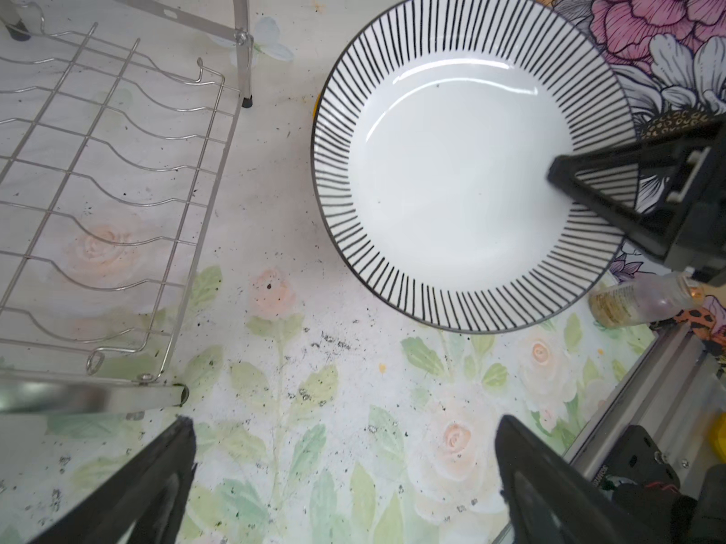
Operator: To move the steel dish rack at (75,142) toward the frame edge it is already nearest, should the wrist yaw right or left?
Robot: right
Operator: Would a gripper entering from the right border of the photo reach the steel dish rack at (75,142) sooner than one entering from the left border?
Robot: no
